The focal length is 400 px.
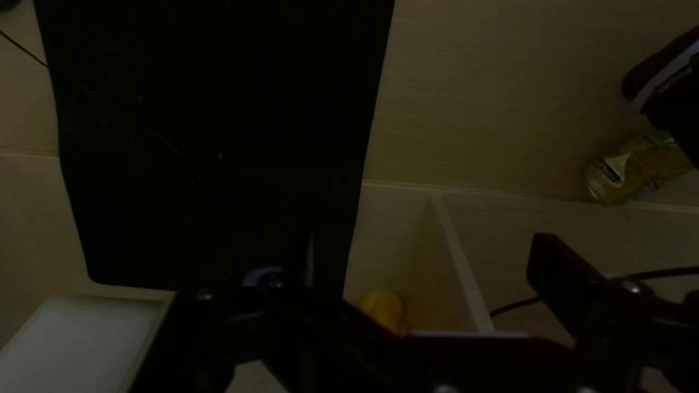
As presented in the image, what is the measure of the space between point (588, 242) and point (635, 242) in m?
0.07

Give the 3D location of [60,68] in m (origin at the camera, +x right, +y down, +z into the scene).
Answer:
(-0.349, -0.157, 0.485)

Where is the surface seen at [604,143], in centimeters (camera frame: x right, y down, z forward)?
(34.0, -7.4, 53.5)

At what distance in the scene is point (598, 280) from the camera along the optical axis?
12.6 centimetres

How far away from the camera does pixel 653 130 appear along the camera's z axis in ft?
1.69

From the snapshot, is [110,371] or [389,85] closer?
[389,85]

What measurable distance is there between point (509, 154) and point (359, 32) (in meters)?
0.26

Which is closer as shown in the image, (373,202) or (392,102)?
(392,102)

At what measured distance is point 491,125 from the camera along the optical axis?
0.53 m

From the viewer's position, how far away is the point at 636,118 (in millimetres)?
518

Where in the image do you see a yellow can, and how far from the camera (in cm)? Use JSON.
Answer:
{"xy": [628, 171], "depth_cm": 50.7}

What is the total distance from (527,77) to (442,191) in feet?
0.59

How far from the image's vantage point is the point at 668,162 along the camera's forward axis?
49.3cm

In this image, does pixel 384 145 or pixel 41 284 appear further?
pixel 41 284

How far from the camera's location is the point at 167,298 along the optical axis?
0.67 metres

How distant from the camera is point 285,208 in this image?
1.904ft

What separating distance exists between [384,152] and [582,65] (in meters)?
0.26

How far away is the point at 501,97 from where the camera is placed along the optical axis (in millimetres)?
508
